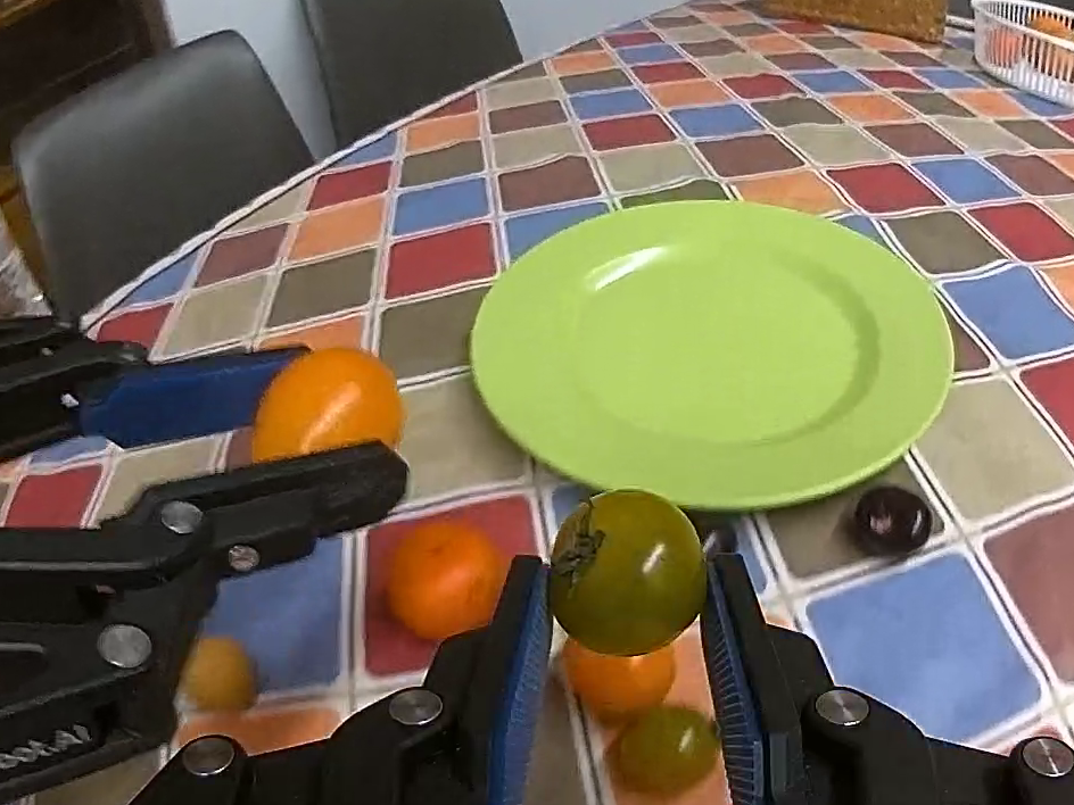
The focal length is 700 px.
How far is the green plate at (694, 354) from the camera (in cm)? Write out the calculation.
Real size: about 20.9 cm
Edge pixels: (471, 355), (952, 355)
Apparent size = 952 - 471 = 481 px
Distance from the camera = focal length * real size / apparent size = 700 * 20.9 / 481 = 30.4 cm
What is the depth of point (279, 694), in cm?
20.2
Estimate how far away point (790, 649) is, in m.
0.088
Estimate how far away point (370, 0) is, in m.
0.928
